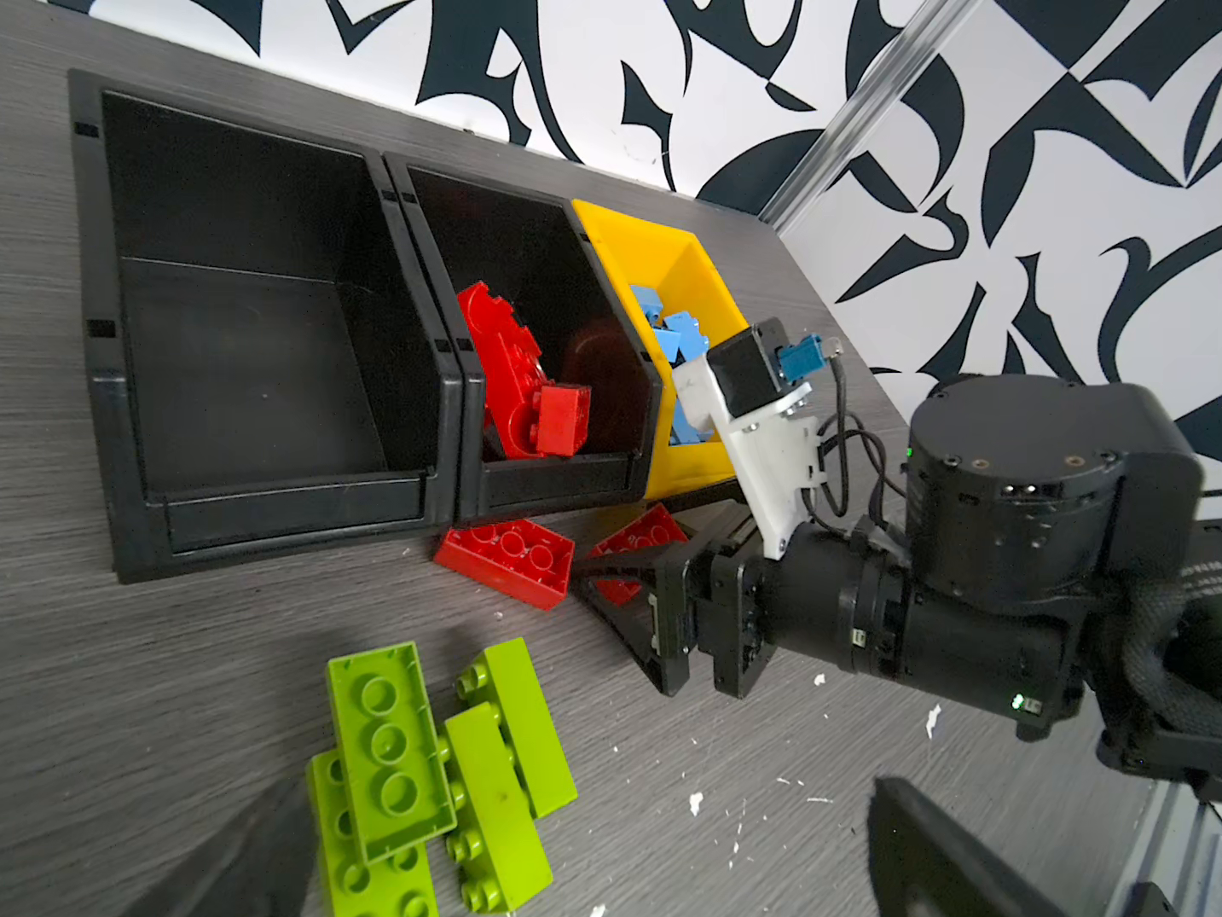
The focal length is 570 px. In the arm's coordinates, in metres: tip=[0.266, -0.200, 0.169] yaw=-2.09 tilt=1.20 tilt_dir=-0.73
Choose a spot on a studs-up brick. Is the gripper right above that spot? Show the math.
Studs-up brick: pixel (378, 897)
Where the gripper would land: (376, 906)
Offset right in the picture: about 0.001 m
Offset up in the picture: about 0.003 m
Picture right, in the arm's axes = (cos(yaw), sin(yaw)) = (cos(-2.09), sin(-2.09)) = (-0.496, -0.868)
Picture up, in the arm's axes = (-sin(yaw), cos(yaw)) = (0.868, -0.496)
Move = offset right * picture right + offset up * picture up = 0.001 * (-0.496, -0.868) + 0.003 * (0.868, -0.496) = (0.002, -0.002) m
Goal = tip + move = (0.266, -0.200) + (0.002, -0.002) = (0.268, -0.202) m
Distance to move = sqrt(0.002^2 + (-0.002)^2) = 0.003 m
Lined up (within 0.02 m)? 0.003 < 0.02, so yes
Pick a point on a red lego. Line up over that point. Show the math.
Red lego: pixel (514, 556)
Where the gripper would land: (376, 906)
Offset right in the picture: about 0.037 m
Offset up in the picture: about 0.134 m
Picture right, in the arm's axes = (cos(yaw), sin(yaw)) = (cos(-2.09), sin(-2.09)) = (-0.496, -0.868)
Picture up, in the arm's axes = (-sin(yaw), cos(yaw)) = (0.868, -0.496)
Move = offset right * picture right + offset up * picture up = 0.037 * (-0.496, -0.868) + 0.134 * (0.868, -0.496) = (0.098, -0.099) m
Goal = tip + move = (0.266, -0.200) + (0.098, -0.099) = (0.364, -0.299) m
Distance to move = sqrt(0.098^2 + (-0.099)^2) = 0.139 m
Lined up before the move (within 0.02 m)? 0.139 >= 0.02, so no
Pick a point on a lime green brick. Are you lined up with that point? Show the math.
Lime green brick: pixel (503, 684)
Where the gripper would land: (376, 906)
Offset right in the picture: about 0.033 m
Offset up in the picture: about 0.071 m
Picture right, in the arm's axes = (cos(yaw), sin(yaw)) = (cos(-2.09), sin(-2.09)) = (-0.496, -0.868)
Picture up, in the arm's axes = (-sin(yaw), cos(yaw)) = (0.868, -0.496)
Move = offset right * picture right + offset up * picture up = 0.033 * (-0.496, -0.868) + 0.071 * (0.868, -0.496) = (0.045, -0.064) m
Goal = tip + move = (0.266, -0.200) + (0.045, -0.064) = (0.311, -0.264) m
Distance to move = sqrt(0.045^2 + (-0.064)^2) = 0.078 m
Lined up (within 0.02 m)? 0.078 >= 0.02, so no
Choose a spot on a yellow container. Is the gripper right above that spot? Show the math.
Yellow container: pixel (657, 258)
Where the gripper would land: (376, 906)
Offset right in the picture: about 0.117 m
Offset up in the picture: about 0.385 m
Picture right, in the arm's axes = (cos(yaw), sin(yaw)) = (cos(-2.09), sin(-2.09)) = (-0.496, -0.868)
Picture up, in the arm's axes = (-sin(yaw), cos(yaw)) = (0.868, -0.496)
Move = offset right * picture right + offset up * picture up = 0.117 * (-0.496, -0.868) + 0.385 * (0.868, -0.496) = (0.276, -0.293) m
Goal = tip + move = (0.266, -0.200) + (0.276, -0.293) = (0.542, -0.493) m
Distance to move = sqrt(0.276^2 + (-0.293)^2) = 0.403 m
Lined up (within 0.02 m)? 0.403 >= 0.02, so no
